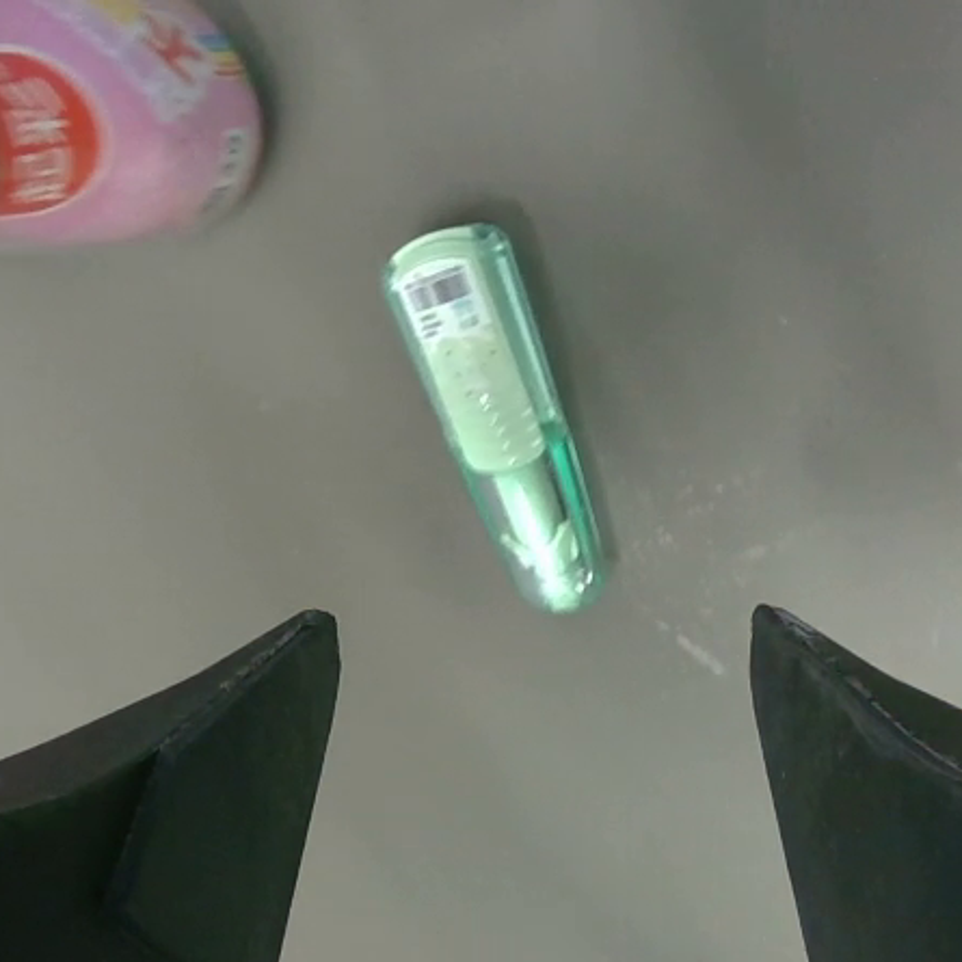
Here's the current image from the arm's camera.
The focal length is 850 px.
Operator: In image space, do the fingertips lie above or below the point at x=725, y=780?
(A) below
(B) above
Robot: (B)
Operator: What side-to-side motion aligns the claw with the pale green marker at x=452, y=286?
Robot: Left: 0.017 metres.
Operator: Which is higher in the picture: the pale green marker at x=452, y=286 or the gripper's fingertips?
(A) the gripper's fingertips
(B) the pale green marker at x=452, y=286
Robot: (B)
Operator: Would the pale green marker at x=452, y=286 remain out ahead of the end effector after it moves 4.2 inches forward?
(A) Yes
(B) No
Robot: (B)
